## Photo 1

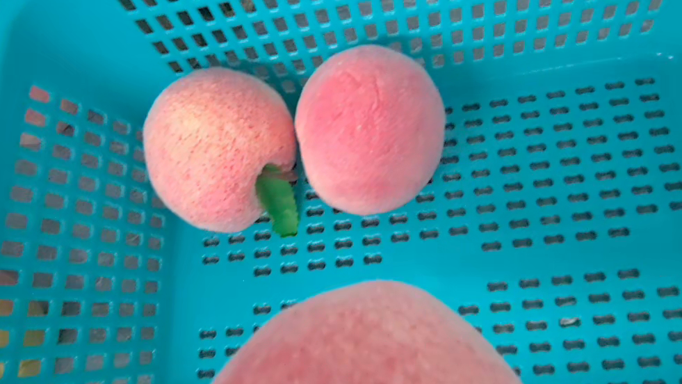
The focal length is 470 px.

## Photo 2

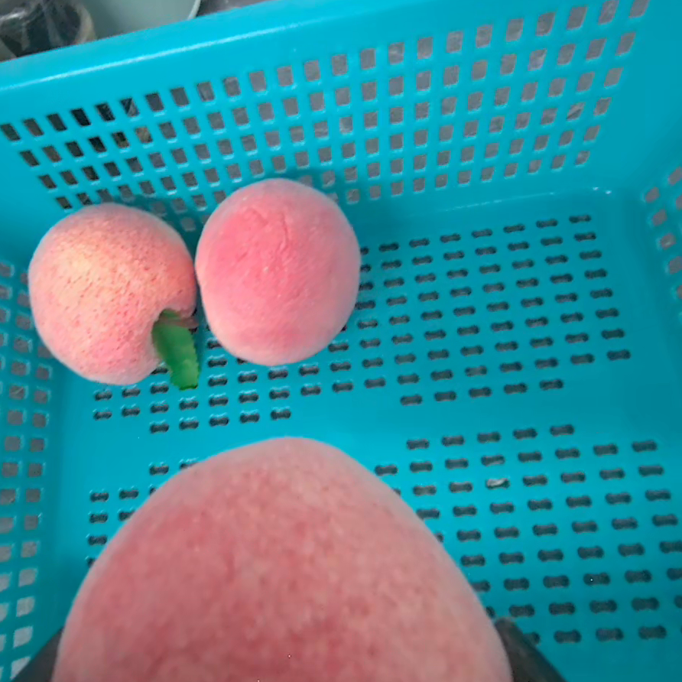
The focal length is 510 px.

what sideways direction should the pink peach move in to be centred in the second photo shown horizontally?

Right

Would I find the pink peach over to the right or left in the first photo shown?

Left

